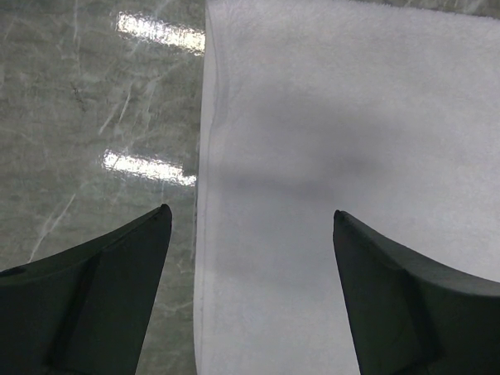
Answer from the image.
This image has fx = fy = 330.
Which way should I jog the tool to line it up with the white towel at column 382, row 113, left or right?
right

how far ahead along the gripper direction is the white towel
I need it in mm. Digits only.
103

